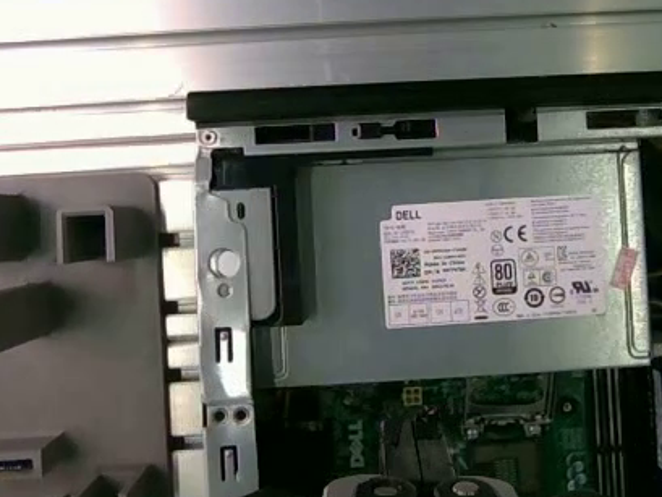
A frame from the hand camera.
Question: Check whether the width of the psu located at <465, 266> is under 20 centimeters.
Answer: Yes.

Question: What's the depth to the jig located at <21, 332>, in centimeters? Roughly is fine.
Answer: 34 centimeters.

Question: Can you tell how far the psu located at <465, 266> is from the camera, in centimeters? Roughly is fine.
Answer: 22 centimeters.

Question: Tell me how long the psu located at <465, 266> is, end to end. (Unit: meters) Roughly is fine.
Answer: 0.15 meters.

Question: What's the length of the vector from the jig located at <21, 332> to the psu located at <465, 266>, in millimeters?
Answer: 258 millimeters.

